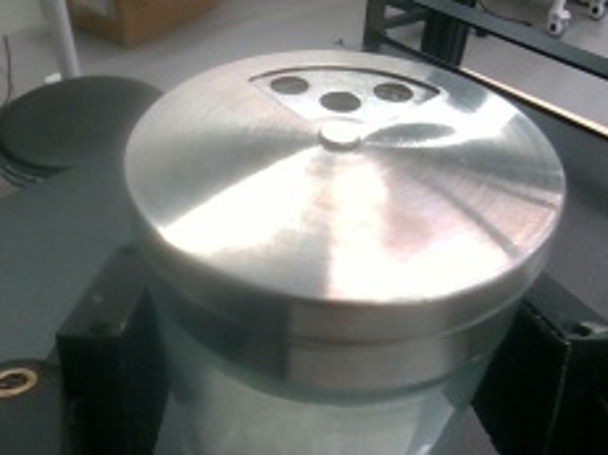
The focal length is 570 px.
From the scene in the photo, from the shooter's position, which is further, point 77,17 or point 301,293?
point 77,17

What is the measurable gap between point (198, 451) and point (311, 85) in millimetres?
48

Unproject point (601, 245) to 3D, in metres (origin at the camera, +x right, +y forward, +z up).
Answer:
(0.102, 0.205, -0.007)

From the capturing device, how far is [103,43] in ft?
7.024

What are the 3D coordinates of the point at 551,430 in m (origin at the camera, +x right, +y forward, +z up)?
(0.032, 0.075, -0.026)

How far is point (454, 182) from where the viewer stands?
5.3 cm

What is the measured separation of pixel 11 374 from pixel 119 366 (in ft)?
0.045

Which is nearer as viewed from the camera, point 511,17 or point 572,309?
point 572,309

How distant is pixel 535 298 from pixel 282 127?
46 mm

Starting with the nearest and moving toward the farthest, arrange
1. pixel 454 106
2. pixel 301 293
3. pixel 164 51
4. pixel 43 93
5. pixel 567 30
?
pixel 301 293 → pixel 454 106 → pixel 43 93 → pixel 164 51 → pixel 567 30

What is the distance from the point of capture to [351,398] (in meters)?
0.052

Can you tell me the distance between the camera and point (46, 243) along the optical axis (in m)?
0.189

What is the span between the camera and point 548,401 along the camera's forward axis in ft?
0.247

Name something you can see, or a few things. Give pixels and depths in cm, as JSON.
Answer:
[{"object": "shaker", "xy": [343, 209], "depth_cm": 4.9}]

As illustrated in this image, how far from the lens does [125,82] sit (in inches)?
41.48

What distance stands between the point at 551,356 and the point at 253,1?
2.633 meters

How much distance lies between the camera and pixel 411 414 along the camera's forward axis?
0.058m

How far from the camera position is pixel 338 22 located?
239.5cm
